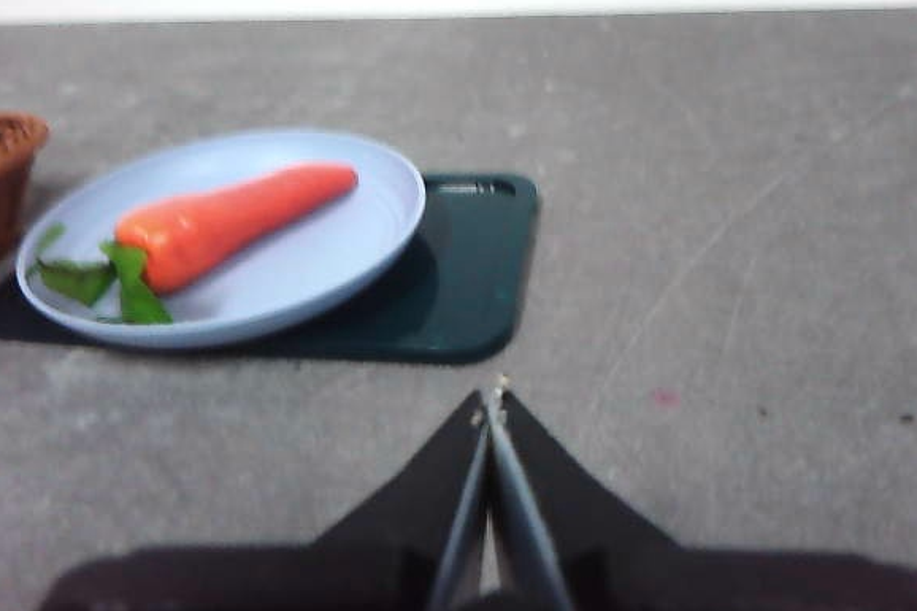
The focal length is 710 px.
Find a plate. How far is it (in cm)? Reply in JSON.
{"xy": [299, 272], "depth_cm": 37.3}
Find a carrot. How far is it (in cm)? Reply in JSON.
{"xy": [186, 234], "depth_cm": 34.5}
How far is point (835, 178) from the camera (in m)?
0.43
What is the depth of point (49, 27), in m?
0.82
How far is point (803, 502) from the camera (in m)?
0.25
